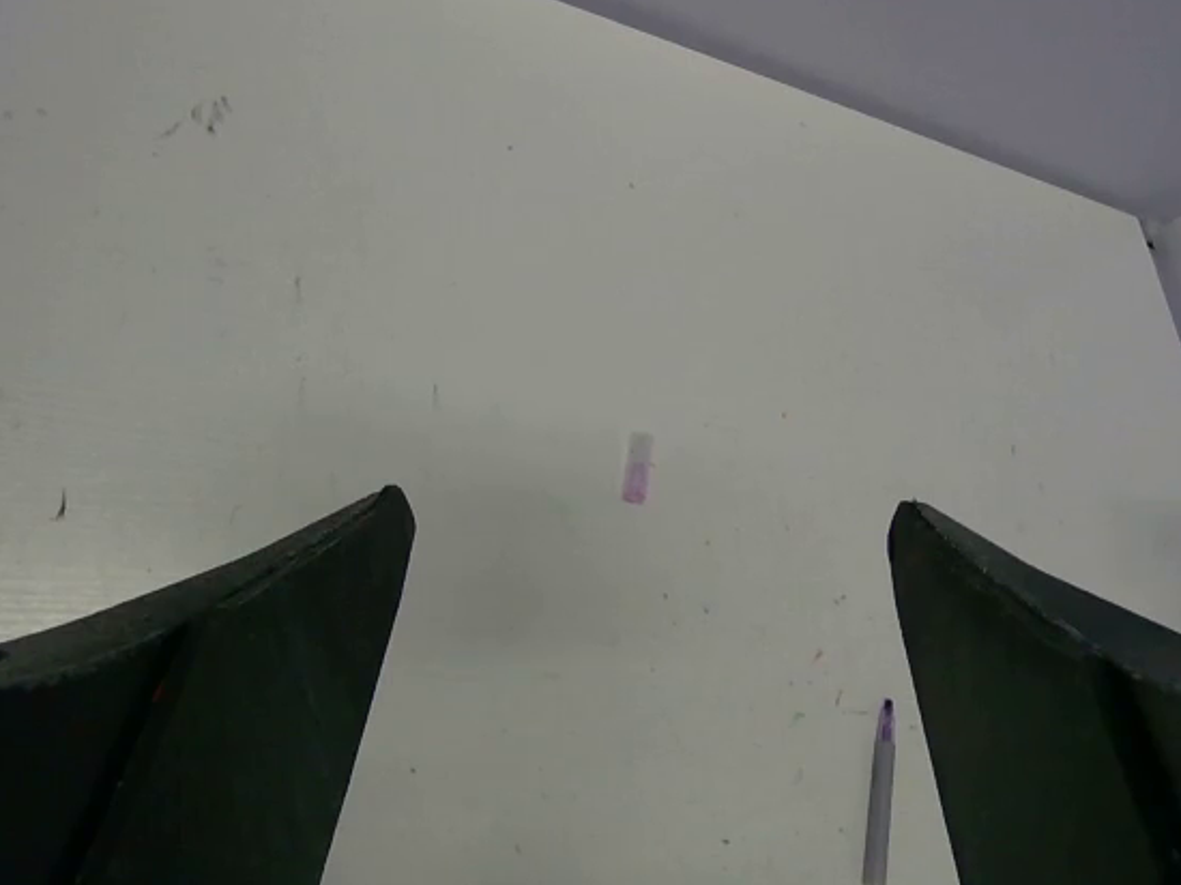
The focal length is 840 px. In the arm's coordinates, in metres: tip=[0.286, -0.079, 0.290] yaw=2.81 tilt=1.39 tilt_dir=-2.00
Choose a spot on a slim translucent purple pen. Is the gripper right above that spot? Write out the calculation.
Slim translucent purple pen: pixel (883, 763)
Spot straight below the gripper: (364, 709)
Offset right in the picture ~ 0.291 m
Offset up in the picture ~ -0.007 m
Picture right, in the arm's axes = (cos(yaw), sin(yaw)) = (cos(2.81), sin(2.81)) = (-0.946, 0.326)
Picture up, in the arm's axes = (-sin(yaw), cos(yaw)) = (-0.326, -0.946)
Move = offset right * picture right + offset up * picture up = 0.291 * (-0.946, 0.326) + (-0.007) * (-0.326, -0.946) = (-0.273, 0.101) m
Target = tip + move = (0.286, -0.079) + (-0.273, 0.101) = (0.013, 0.022) m
Distance to move = sqrt((-0.273)**2 + 0.101**2) = 0.291 m
Lined up (within 0.02 m)? 0.291 >= 0.02, so no
